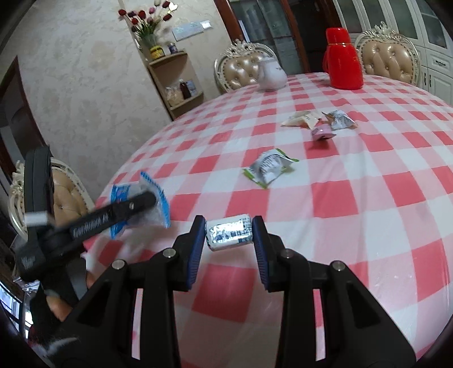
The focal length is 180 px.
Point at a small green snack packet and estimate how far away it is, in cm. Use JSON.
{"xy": [272, 162], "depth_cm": 23.0}
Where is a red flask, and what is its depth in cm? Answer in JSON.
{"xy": [342, 64], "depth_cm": 39.4}
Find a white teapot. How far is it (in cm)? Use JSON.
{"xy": [272, 77], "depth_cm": 57.6}
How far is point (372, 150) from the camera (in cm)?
20.5
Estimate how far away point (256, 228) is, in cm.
10.6
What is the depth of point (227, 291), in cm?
13.9
